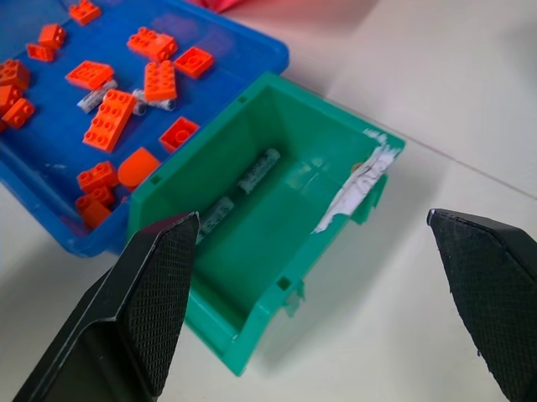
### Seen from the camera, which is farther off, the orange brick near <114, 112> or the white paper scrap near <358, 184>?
the orange brick

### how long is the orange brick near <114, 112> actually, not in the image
62 millimeters

